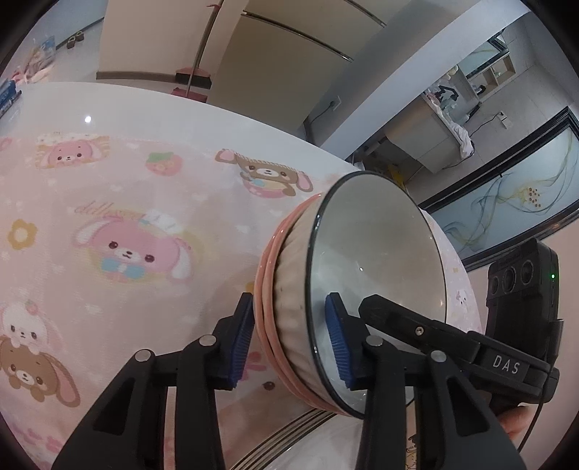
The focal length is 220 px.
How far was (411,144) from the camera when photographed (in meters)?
1.29

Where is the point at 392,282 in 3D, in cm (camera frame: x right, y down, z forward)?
(8.2, 3.3, 16.0)

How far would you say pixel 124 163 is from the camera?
0.13 meters

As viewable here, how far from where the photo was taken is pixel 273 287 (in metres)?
0.10

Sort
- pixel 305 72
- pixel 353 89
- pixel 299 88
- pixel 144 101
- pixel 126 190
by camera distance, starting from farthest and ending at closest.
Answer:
pixel 353 89
pixel 299 88
pixel 305 72
pixel 144 101
pixel 126 190

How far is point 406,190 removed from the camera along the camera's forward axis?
6.571 ft

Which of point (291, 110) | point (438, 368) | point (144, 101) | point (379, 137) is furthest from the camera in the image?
point (379, 137)

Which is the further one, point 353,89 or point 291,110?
point 353,89

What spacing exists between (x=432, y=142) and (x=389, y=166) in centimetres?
77.8

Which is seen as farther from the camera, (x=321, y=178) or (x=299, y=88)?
(x=299, y=88)

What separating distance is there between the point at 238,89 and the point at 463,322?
115.9 centimetres

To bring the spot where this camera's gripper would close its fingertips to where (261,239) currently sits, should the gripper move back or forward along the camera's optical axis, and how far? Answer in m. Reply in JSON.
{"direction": "forward", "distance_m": 0.035}

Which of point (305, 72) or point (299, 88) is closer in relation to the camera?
point (305, 72)

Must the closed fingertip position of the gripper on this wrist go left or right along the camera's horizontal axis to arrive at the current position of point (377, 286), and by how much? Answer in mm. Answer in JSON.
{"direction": "right", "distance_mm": 69}

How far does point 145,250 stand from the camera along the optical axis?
4.74 inches

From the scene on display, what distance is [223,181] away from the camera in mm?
168

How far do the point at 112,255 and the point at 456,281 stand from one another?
507 mm

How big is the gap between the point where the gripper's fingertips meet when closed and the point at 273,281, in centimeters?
3.7

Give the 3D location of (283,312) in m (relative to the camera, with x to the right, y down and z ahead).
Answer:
(-0.002, 0.029, 0.088)

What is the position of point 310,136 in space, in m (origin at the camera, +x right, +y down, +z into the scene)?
(0.157, -0.747, 1.462)

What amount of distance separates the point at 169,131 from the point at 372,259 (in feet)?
0.66

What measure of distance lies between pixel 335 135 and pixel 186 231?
135.8cm

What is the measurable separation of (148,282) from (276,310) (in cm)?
8.3

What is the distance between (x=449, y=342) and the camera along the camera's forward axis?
8.2cm

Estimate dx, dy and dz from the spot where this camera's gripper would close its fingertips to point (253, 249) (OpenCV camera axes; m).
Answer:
(-0.025, -0.029, 0.029)

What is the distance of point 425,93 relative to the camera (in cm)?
94.3

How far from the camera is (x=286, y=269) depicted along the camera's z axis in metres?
0.09
